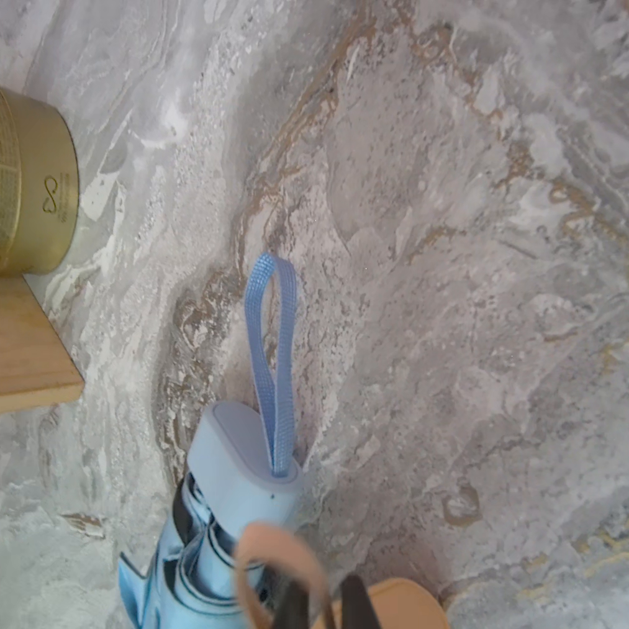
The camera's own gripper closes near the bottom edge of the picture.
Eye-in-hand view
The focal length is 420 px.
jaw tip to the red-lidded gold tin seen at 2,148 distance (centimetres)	24.5
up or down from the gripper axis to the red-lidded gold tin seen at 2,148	up
